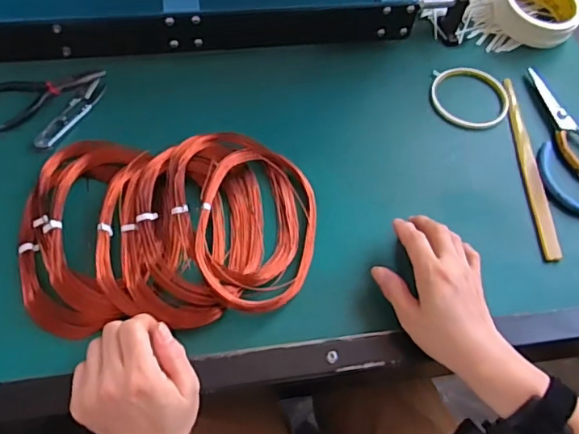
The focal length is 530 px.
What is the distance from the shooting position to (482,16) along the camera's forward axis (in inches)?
26.49

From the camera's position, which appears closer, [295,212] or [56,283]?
[56,283]

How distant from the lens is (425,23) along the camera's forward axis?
0.663 meters

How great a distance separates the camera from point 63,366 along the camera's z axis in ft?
1.439

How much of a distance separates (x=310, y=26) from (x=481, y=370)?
422mm

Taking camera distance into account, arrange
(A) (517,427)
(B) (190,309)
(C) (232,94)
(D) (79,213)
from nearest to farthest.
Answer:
(A) (517,427)
(B) (190,309)
(D) (79,213)
(C) (232,94)

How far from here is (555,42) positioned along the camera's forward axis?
0.646m

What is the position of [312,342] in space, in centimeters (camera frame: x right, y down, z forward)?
(1.9, 10.5, 44.0)

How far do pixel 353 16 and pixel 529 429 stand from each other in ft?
1.493

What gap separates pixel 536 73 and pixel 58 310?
1.881 ft

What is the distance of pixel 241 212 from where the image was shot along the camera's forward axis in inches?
19.56

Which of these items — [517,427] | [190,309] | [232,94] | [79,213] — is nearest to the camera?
[517,427]

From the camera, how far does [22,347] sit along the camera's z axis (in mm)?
440

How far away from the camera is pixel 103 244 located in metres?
0.456

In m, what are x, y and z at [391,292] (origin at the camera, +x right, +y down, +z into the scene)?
(0.085, 0.063, 0.439)

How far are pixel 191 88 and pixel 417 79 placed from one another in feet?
0.849

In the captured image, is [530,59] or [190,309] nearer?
[190,309]

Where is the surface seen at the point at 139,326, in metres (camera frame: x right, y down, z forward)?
(-0.110, 0.080, 0.384)

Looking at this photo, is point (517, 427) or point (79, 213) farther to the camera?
point (79, 213)

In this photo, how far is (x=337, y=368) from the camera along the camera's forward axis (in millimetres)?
427

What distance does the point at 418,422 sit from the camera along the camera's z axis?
0.549 meters

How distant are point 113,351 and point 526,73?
21.42 inches

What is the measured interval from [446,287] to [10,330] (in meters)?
0.363
